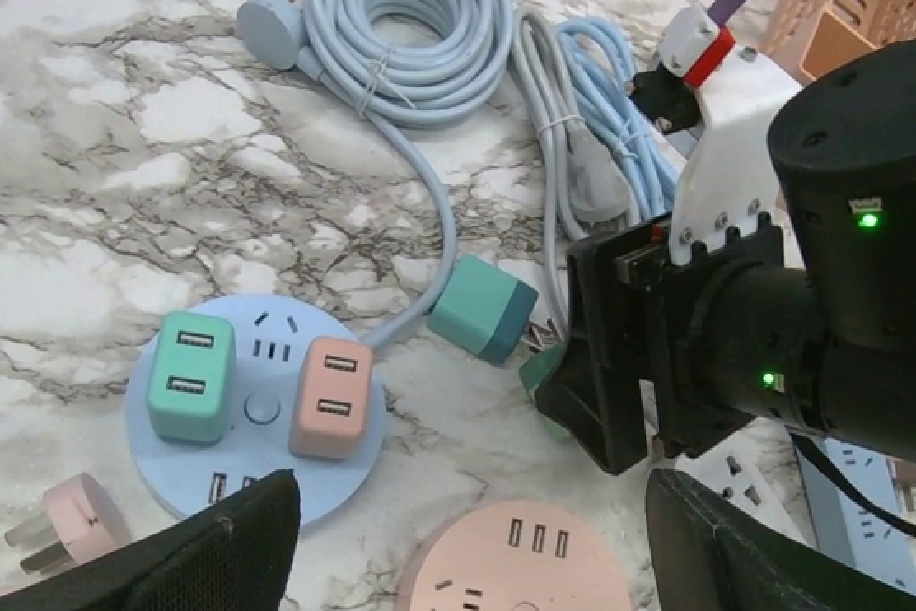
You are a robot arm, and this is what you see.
Operator: If the teal charger cube at column 193, row 361 were moved across to the opposite side of the gripper, which way would it go in the image, right or left?
Robot: Right
Operator: Would panning the wrist camera slightly left bring the round light-blue power socket nearer the image centre?
Robot: Yes
Operator: After a horizontal flip of this frame, like a selfie preview, where would the teal charger cube at column 193, row 361 appear: right or left?
Robot: Right
